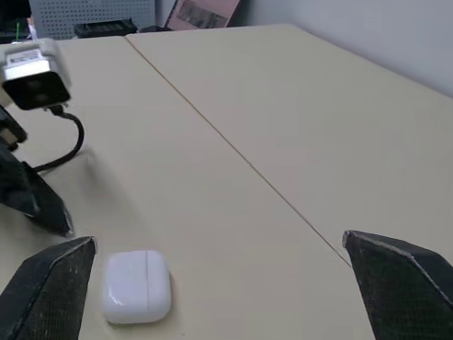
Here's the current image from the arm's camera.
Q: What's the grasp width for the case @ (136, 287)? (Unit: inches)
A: 1.6
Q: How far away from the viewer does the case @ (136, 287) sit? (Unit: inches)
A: 8.6
